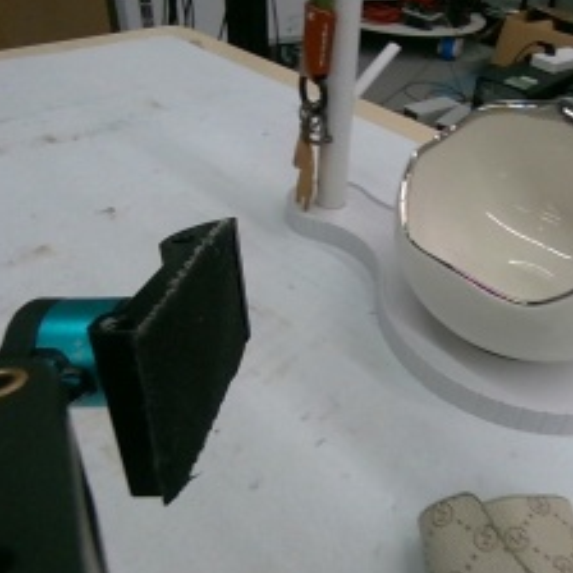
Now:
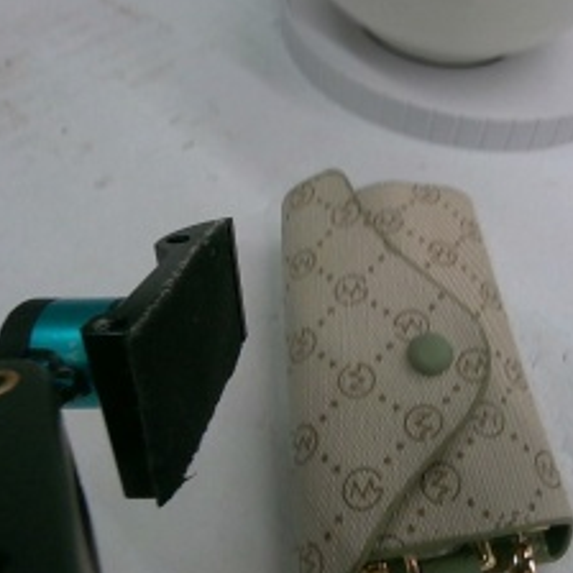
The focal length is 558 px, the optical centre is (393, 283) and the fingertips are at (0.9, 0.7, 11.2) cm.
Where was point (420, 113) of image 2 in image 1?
[506, 407]
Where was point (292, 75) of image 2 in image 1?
[395, 366]
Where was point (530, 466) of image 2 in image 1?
out of view
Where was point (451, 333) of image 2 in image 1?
out of view
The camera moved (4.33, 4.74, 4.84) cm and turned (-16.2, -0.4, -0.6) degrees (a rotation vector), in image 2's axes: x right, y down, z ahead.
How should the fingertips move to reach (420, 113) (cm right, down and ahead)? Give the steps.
Same point in image 1: (506, 407)
Lens distortion: small
With the camera's turn undone = (506, 407) rotated by (16.2, 0.4, 0.6) degrees = (507, 248)
Shift in y = 248 - 113 = 135 px
Pixels from centre = 248 - 283 = -35 px
Depth = (focal length × move down - pixels from centre × move ahead) / shift = (558 × 4.74 - (-35) × 4.84) / 135 = (2644.92 - (-169.4)) / 135 = 2814.32 / 135 = 20.8 cm
Right of the camera = (x - centre x) × depth / focal length = (420 - 393) × 20.8 / 558 = 1.0 cm
Down from the camera = (y - centre y) × depth / focal length = (113 - 283) × 20.8 / 558 = -6.3 cm
From the fingertips = (right, down, depth) - fingertips = (1.0, -6.3, 20.8) - (0.9, 0.7, 11.2) = (0.1, -7.0, 9.6) cm
If I closed now, would that point be between the fingertips? no
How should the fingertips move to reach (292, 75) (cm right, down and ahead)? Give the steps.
Same point in image 1: (395, 366)
Lens distortion: small
With the camera's turn undone = (395, 366) rotated by (16.2, 0.4, 0.6) degrees = (399, 207)
Shift in y = 207 - 75 = 132 px
Pixels from centre = 207 - 283 = -76 px
Depth = (focal length × move down - pixels from centre × move ahead) / shift = (558 × 4.74 - (-76) × 4.84) / 132 = (2644.92 - (-367.84)) / 132 = 3012.76 / 132 = 22.8 cm
Right of the camera = (x - centre x) × depth / focal length = (292 - 393) × 22.8 / 558 = -4.1 cm
Down from the camera = (y - centre y) × depth / focal length = (75 - 283) × 22.8 / 558 = -8.5 cm
From the fingertips = (right, down, depth) - fingertips = (-4.1, -8.5, 22.8) - (0.9, 0.7, 11.2) = (-5.0, -9.2, 11.6) cm
If I closed now, would that point be between the fingertips? no
